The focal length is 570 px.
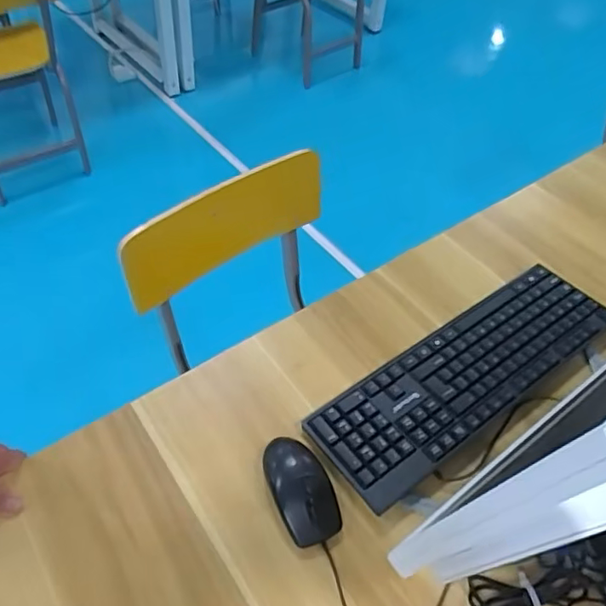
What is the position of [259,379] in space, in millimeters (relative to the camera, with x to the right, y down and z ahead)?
(-53, 90, 690)

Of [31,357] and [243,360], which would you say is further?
[31,357]

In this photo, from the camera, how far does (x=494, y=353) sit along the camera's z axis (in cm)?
72.9

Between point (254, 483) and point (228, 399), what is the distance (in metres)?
0.103

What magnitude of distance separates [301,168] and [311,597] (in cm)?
59.3

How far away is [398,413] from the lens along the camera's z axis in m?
0.663

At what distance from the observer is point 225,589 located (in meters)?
0.554

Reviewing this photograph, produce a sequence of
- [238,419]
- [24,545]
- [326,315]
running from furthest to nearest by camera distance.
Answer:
[326,315], [238,419], [24,545]

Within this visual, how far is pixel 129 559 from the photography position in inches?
22.24

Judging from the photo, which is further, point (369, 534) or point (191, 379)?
point (191, 379)

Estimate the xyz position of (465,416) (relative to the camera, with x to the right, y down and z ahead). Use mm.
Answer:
(182, 127, 665)

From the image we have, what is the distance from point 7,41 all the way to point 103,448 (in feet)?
6.059

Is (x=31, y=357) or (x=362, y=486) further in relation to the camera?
(x=31, y=357)

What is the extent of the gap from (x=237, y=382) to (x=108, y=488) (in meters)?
0.181

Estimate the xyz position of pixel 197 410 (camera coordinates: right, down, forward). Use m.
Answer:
(-0.123, 0.124, 0.663)

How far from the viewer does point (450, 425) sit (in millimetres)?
654

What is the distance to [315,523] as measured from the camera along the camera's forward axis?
592 millimetres

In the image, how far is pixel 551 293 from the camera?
31.48 inches

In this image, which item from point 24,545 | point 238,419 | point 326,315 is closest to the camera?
point 24,545

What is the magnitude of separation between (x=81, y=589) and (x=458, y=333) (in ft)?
1.660

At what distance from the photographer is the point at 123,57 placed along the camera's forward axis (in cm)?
259.3

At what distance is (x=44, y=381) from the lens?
203.1 cm

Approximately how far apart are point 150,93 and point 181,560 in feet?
8.007
